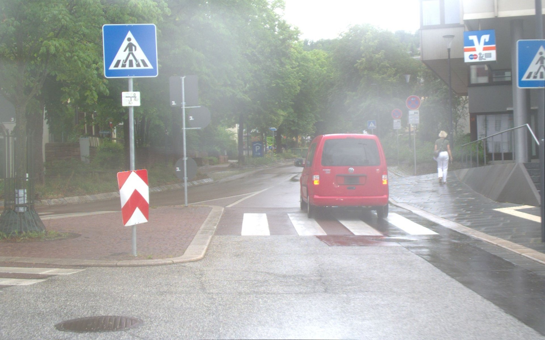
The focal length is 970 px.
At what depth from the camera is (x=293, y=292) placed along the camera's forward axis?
10622mm

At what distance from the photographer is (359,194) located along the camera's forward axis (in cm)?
1994

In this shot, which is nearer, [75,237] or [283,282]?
[283,282]

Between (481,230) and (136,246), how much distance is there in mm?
6511

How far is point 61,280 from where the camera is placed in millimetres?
11472

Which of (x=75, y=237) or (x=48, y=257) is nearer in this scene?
(x=48, y=257)

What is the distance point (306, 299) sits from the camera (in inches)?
398

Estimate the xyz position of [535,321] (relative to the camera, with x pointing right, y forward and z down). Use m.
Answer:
(2.40, 8.82, 1.40)

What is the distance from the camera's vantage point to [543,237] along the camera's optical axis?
15439 mm

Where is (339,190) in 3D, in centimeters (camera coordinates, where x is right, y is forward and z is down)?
(141, 1999, 49)

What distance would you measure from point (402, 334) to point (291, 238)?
335 inches

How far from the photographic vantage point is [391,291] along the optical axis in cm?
1077

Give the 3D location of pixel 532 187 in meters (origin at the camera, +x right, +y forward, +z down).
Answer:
(5.94, 22.10, 0.46)

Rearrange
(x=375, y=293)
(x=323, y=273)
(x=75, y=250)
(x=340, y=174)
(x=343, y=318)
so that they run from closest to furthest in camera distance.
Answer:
(x=343, y=318), (x=375, y=293), (x=323, y=273), (x=75, y=250), (x=340, y=174)

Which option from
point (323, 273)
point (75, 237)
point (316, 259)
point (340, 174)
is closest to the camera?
point (323, 273)

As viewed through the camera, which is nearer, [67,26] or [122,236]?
[67,26]

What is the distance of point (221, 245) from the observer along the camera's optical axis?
15621 mm

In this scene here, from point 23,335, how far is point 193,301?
224 cm

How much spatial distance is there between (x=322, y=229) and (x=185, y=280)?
7.25 metres

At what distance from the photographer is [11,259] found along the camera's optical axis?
13.6 meters

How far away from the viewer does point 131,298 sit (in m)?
10.3

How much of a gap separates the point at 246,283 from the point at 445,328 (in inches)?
128

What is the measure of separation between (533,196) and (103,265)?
1181 cm
